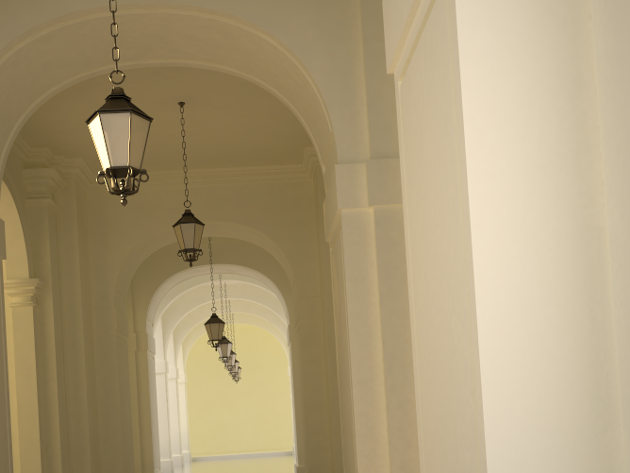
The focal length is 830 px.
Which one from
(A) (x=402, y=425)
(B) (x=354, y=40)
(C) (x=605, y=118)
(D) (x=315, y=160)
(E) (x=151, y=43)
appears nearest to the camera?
(C) (x=605, y=118)

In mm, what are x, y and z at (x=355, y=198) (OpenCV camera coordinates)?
(376, -341, 8015)

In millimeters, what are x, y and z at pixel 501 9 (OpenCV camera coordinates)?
(747, -889, 3578)

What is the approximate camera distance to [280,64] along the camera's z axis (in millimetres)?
8832

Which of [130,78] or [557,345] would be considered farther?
[130,78]

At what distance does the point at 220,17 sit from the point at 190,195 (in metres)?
8.38

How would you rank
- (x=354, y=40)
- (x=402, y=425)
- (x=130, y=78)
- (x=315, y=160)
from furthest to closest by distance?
(x=315, y=160)
(x=130, y=78)
(x=354, y=40)
(x=402, y=425)

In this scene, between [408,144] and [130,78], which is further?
[130,78]

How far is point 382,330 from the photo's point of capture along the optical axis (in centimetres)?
770

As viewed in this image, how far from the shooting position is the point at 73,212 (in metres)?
15.5

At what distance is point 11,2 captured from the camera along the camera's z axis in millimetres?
8244

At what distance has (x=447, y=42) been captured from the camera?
3716mm

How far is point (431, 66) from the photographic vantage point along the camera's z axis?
4.03 meters

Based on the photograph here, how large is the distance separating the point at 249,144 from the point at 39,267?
4.32 meters

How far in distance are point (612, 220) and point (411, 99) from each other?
1476mm

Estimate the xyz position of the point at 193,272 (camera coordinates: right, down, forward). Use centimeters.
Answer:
(-314, 92, 2156)

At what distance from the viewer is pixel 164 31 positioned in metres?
8.89

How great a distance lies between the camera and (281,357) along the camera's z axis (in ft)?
140

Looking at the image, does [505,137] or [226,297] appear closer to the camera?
[505,137]

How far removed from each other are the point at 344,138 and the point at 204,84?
510 centimetres

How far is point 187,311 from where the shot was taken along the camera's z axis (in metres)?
29.7

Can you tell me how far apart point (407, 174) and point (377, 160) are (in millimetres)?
3364

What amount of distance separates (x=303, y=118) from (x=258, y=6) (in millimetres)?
1436
